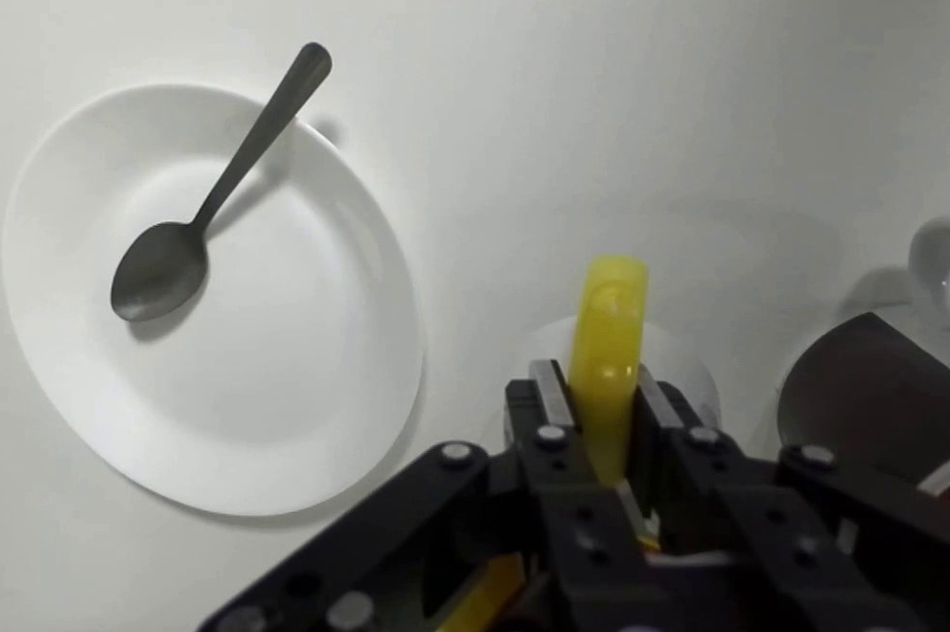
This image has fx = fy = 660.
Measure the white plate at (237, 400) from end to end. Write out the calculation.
Real span ≈ 18.5 cm
Edge pixels: (73, 114), (350, 484)
Apparent span = √((350 − 73)² + (484 − 114)²) = 462 px
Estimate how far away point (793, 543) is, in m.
0.090
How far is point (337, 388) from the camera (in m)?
0.286
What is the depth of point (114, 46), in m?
0.262
